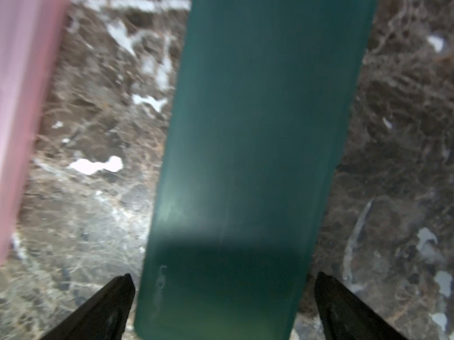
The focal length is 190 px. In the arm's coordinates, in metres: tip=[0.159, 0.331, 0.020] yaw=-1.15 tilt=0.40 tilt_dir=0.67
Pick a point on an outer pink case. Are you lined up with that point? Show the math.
Outer pink case: at (5, 33)
Going straight down, the gripper lands at: (225, 267)
Error right in the image ~ -0.103 m
Error up in the image ~ 0.113 m
Image right, in the arm's axes = (cos(yaw), sin(yaw)) = (cos(-1.15), sin(-1.15)) = (0.408, -0.913)
Image up, in the arm's axes = (-sin(yaw), cos(yaw)) = (0.913, 0.408)
Move = error right * image right + error up * image up = -0.103 * (0.408, -0.913) + 0.113 * (0.913, 0.408) = (0.061, 0.140) m
New position = tip + move = (0.159, 0.331) + (0.061, 0.140) = (0.220, 0.471) m
Length of the move = sqrt(0.061**2 + 0.140**2) = 0.153 m
Lined up (within 0.02 m)? 0.153 >= 0.02, so no
